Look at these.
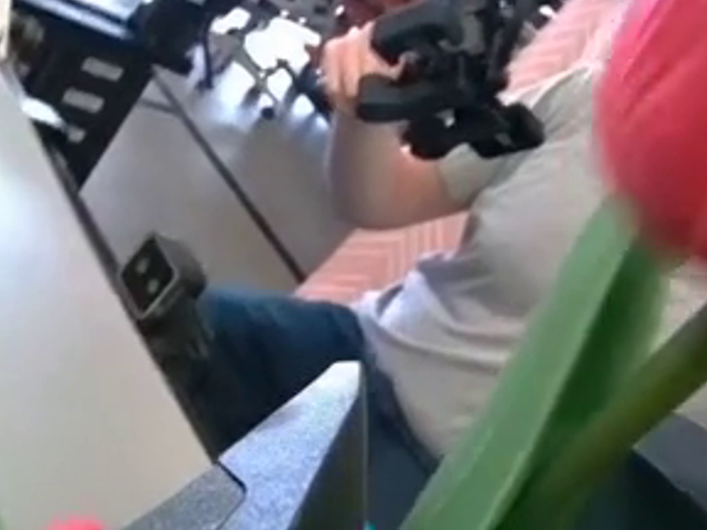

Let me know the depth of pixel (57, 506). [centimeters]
37.3cm.
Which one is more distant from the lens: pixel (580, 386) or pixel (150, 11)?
Pixel (150, 11).
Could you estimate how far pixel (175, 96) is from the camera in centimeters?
344.2cm.
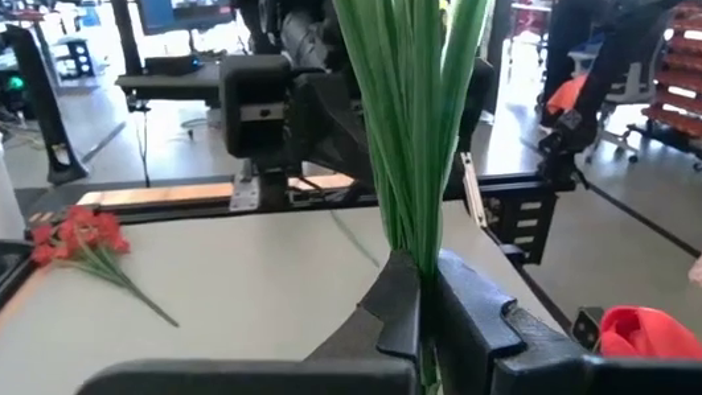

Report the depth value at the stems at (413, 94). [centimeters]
9.4cm.
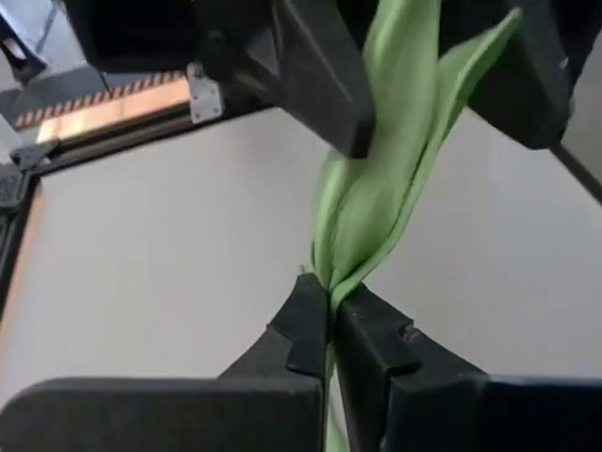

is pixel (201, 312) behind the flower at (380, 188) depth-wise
Yes.
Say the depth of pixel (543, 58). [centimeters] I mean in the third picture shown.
8.8cm.
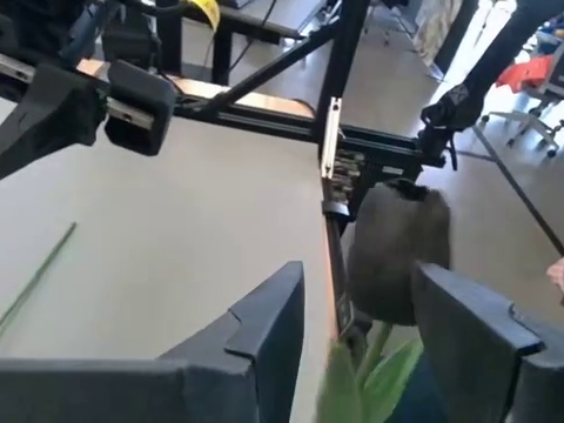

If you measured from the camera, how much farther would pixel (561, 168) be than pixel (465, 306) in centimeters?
277.8cm.
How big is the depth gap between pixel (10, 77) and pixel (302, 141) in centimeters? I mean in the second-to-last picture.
224.1cm.
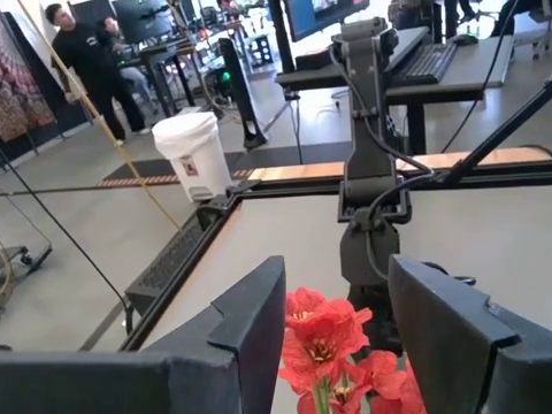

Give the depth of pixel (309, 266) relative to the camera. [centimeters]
68.0cm.
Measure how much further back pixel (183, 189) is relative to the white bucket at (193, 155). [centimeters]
56.4cm.
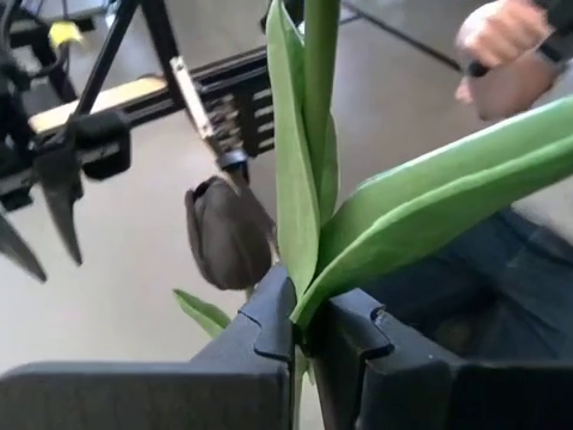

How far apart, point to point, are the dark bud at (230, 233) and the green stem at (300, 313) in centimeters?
7.0cm.
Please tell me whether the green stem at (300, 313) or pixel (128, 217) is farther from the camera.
Pixel (128, 217).
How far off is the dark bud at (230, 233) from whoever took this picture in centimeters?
14.4cm.
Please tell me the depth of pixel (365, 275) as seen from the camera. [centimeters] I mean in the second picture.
64.4cm.
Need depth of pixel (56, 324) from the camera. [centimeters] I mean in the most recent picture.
46.5cm.
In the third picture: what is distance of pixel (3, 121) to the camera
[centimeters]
220.8cm.
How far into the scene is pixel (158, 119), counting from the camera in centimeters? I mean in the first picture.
315.6cm.
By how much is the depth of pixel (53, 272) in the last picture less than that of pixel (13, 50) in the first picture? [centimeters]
30.3cm.
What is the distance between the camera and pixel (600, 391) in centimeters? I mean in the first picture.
7.7cm.
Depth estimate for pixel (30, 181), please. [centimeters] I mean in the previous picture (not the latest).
445.0cm.
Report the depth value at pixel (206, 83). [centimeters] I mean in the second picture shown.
126.7cm.
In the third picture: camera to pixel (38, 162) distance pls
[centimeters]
65.4cm.
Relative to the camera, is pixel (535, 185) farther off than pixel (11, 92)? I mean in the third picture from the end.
Yes.
